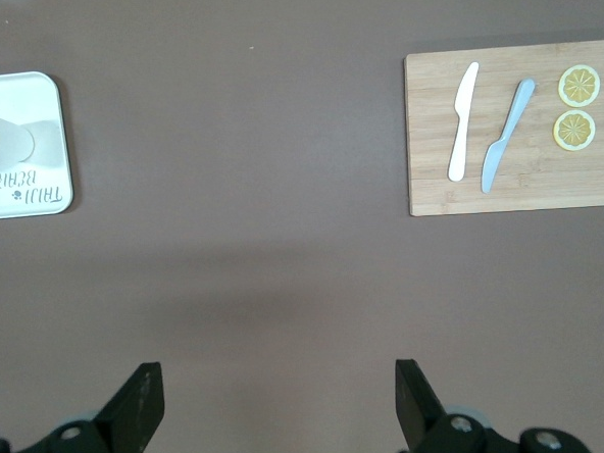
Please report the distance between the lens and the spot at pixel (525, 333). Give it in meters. 0.616 m
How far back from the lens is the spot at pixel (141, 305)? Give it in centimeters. 64.5 cm
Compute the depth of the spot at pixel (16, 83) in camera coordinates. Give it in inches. 24.2 in
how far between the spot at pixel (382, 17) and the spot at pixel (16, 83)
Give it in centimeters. 57.3 cm
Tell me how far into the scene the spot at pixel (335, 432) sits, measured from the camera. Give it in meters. 0.650 m
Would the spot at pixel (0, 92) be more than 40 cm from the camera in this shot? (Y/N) Y
